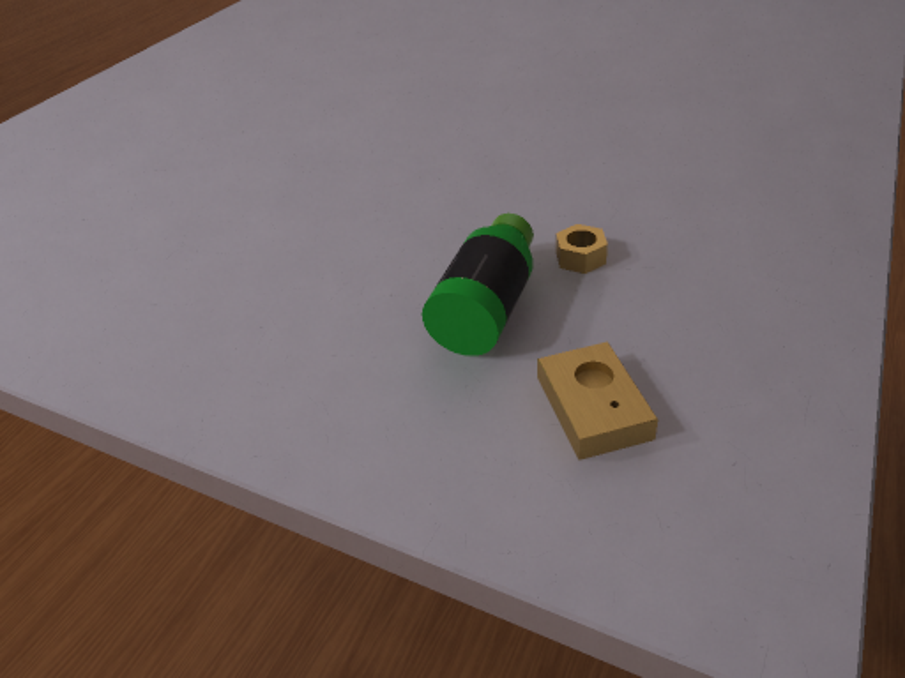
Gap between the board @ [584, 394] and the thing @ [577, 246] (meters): 0.09
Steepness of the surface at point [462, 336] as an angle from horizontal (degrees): 90
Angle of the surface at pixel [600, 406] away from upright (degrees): 89
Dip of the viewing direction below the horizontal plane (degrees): 42
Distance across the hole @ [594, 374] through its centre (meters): 0.02
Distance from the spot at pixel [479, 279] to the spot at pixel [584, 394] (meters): 0.09
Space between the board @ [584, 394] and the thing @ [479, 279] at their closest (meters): 0.03
